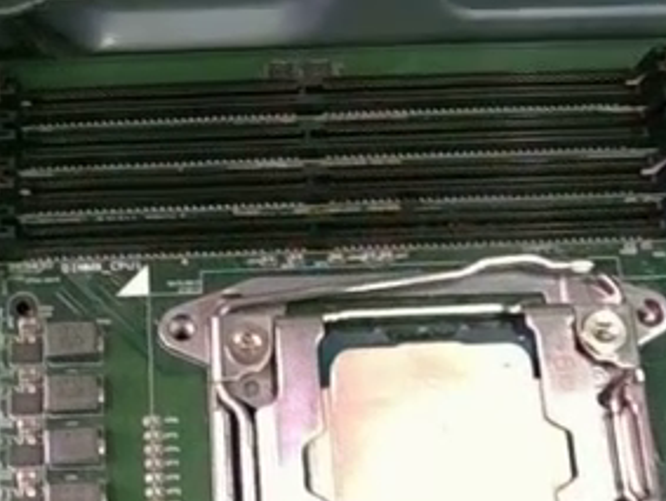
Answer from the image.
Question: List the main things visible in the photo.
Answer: Circuit board, memory slots, processor in a metal frame, screws

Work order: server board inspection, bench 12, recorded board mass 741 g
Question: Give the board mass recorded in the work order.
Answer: 741 g

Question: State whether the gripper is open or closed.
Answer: Can't tell; no gripper is clearly visible

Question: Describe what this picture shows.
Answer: A close-up of a green circuit board with a row of dark memory slots above a processor held in a metal socket frame.

Question: Camera distance of the socket at (441, 455)? Report lengths in millimeters.
Answer: 177 mm.

